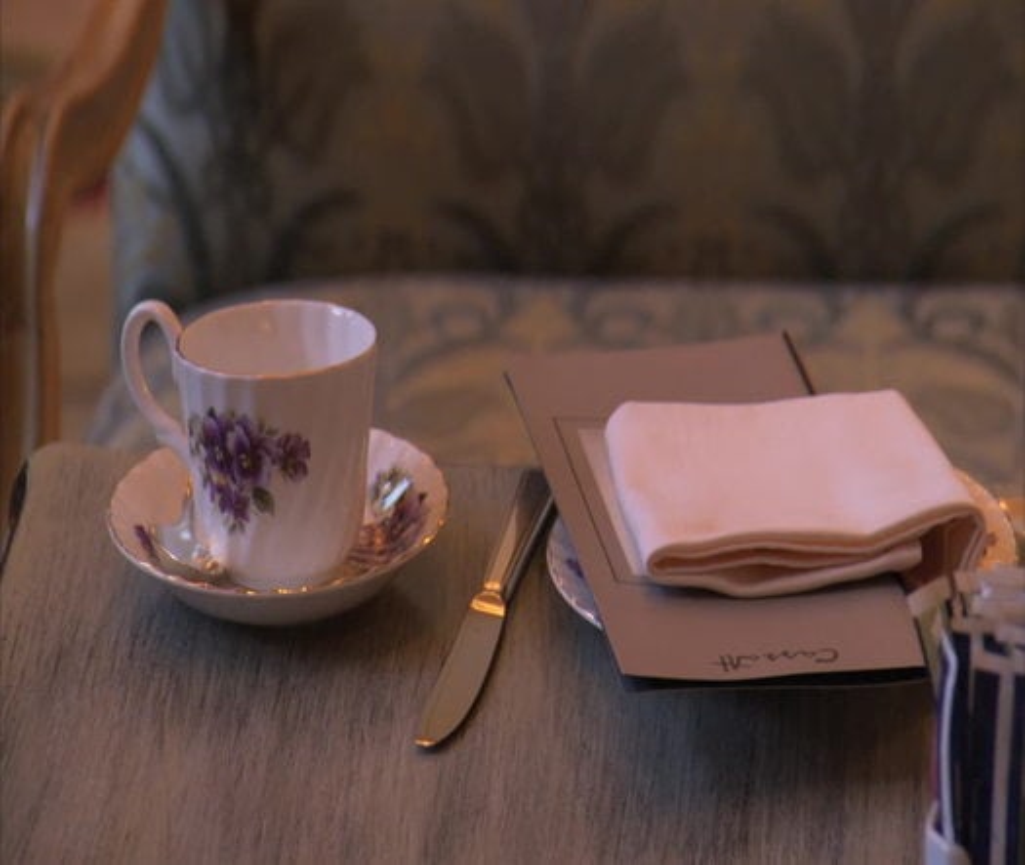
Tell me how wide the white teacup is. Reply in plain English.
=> Close to 0.079 m.
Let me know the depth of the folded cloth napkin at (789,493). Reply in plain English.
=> Around 0.923 m.
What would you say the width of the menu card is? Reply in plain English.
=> Best guess: 0.116 m.
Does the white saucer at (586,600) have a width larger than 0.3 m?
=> No.
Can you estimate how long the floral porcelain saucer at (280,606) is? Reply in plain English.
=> I'd guess 0.135 m.
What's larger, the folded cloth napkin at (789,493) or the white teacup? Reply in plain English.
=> Larger one: the folded cloth napkin.
